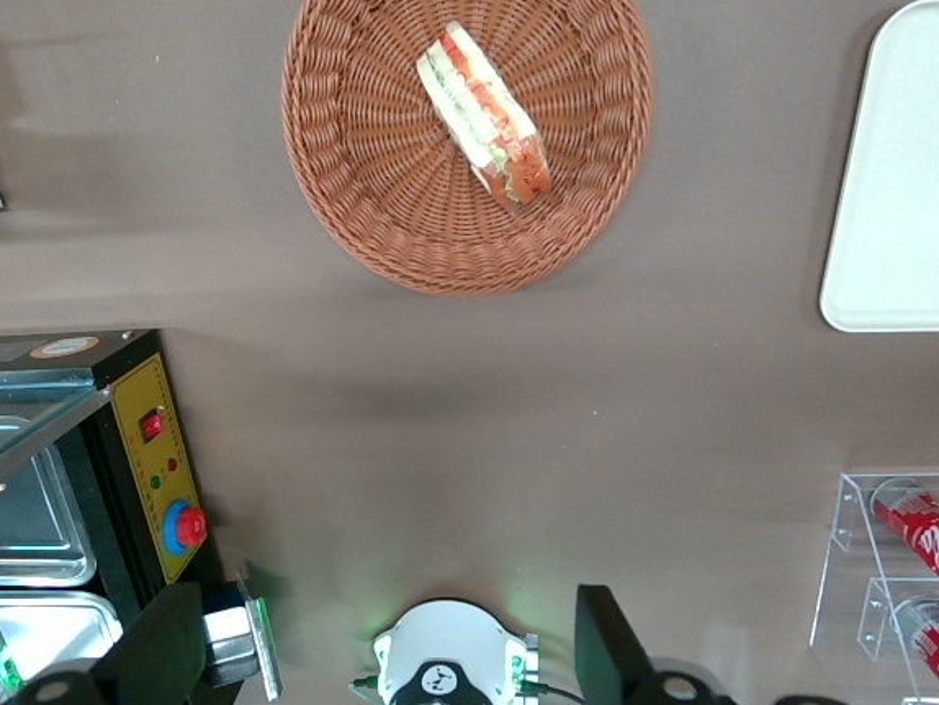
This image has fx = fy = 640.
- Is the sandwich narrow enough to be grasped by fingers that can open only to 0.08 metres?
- yes
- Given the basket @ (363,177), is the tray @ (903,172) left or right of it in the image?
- right
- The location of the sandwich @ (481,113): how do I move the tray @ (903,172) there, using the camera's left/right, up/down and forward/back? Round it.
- left: 0.37 metres; up: 0.02 metres; back: 0.08 metres
